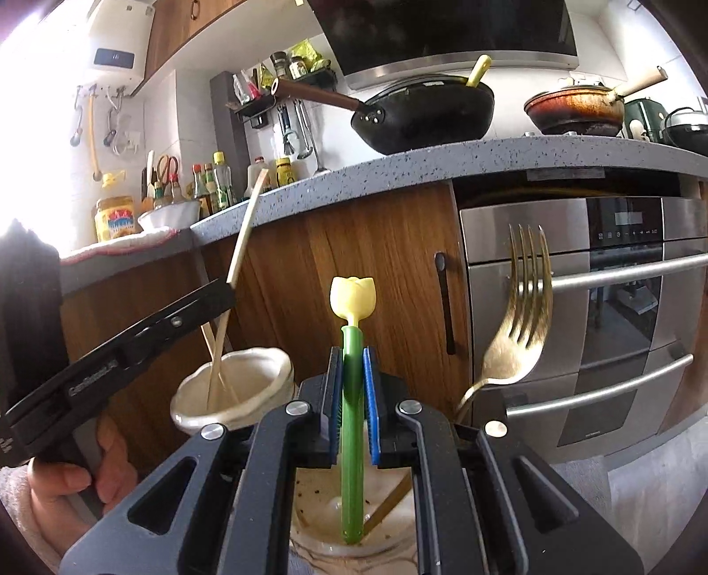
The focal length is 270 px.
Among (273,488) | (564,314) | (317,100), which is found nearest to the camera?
(273,488)

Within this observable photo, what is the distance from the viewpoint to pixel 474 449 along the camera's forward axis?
0.207 ft

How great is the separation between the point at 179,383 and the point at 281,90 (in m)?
0.54

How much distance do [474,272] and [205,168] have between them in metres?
0.82

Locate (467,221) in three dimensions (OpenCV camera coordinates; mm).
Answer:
(154, -90, 327)

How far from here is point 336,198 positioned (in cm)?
34.3

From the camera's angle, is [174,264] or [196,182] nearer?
[174,264]

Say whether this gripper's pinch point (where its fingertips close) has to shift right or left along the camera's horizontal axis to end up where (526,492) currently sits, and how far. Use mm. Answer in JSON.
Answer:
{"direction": "right", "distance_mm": 44}

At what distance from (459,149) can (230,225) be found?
0.36 meters

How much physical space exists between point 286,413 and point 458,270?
32.8 cm

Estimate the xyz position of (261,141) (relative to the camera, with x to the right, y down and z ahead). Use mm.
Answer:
(-362, -604, 948)

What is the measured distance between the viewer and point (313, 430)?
7.4 centimetres

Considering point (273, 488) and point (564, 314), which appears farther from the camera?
point (564, 314)

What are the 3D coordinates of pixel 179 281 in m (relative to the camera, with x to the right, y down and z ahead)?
(-0.321, -0.015, 0.440)

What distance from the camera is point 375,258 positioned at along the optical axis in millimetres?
383

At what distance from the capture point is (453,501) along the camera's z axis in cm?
4.2

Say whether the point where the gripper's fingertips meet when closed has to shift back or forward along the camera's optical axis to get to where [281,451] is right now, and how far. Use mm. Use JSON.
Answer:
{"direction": "back", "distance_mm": 69}

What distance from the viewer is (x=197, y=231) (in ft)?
1.43

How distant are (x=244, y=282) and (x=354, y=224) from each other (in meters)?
0.23

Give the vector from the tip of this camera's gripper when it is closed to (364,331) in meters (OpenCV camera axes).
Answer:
(0.021, 0.028, 0.295)

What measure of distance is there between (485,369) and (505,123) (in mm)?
951

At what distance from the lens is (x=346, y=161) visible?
0.89 m

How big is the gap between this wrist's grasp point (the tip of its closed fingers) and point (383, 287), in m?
0.27

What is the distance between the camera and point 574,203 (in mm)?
266

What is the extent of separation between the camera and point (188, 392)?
145 millimetres

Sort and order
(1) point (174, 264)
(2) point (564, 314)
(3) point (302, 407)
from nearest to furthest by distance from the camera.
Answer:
(3) point (302, 407) → (2) point (564, 314) → (1) point (174, 264)
